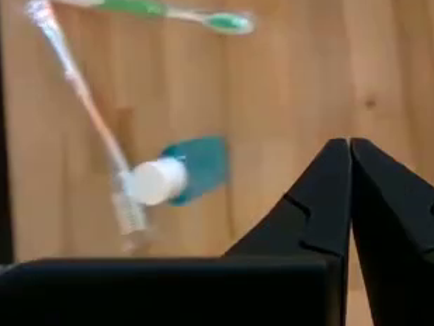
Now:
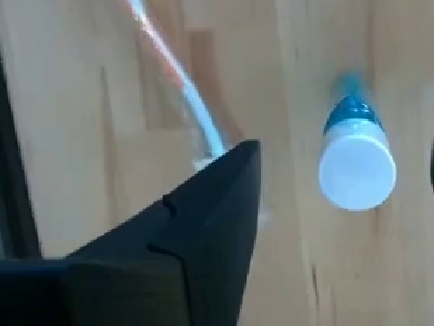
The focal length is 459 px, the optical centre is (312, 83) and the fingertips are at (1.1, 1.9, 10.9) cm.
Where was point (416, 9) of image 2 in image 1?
[254, 94]
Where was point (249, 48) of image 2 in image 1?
[152, 118]
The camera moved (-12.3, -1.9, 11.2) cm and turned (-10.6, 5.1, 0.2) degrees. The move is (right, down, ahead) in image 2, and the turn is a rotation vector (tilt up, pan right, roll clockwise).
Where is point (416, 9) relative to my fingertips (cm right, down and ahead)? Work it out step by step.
Same point in image 1: (254, 94)
Lens distortion: small
With the camera's turn undone = (254, 94) rotated by (10.6, -5.1, -0.2) degrees = (211, 8)
Shift in x = 211 - 416 = -205 px
Pixels from centre = 211 - 312 = -101 px
Depth = (focal length * move right - pixels from centre * move ahead) / shift = (459 * (-12.3) - (-101) * 11.2) / (-205) = (-5645.7 - (-1131.2)) / (-205) = -4514.5 / (-205) = 22.0 cm
Right of the camera = (x - centre x) * depth / focal length = (416 - 312) * 22.0 / 459 = 5.0 cm
Down from the camera = (y - centre y) * depth / focal length = (9 - 83) * 22.0 / 459 = -3.5 cm
Offset = (right, down, depth) - fingertips = (5.0, -3.5, 22.0) - (1.1, 1.9, 10.9) = (3.9, -5.4, 11.1) cm
Is that point where the fingertips would close? no
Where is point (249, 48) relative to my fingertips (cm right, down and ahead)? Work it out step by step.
Same point in image 1: (152, 118)
Lens distortion: small
With the camera's turn undone = (152, 118) rotated by (10.6, -5.1, -0.2) degrees = (104, 33)
Shift in x = 104 - 249 = -145 px
Pixels from centre = 104 - 312 = -208 px
Depth = (focal length * move right - pixels from centre * move ahead) / shift = (459 * (-12.3) - (-208) * 11.2) / (-145) = (-5645.7 - (-2329.6)) / (-145) = -3316.1 / (-145) = 22.9 cm
Right of the camera = (x - centre x) * depth / focal length = (249 - 312) * 22.9 / 459 = -3.1 cm
Down from the camera = (y - centre y) * depth / focal length = (48 - 83) * 22.9 / 459 = -1.7 cm
Offset = (right, down, depth) - fingertips = (-3.1, -1.7, 22.9) - (1.1, 1.9, 10.9) = (-4.2, -3.6, 12.0) cm
Is that point where the fingertips would close? no
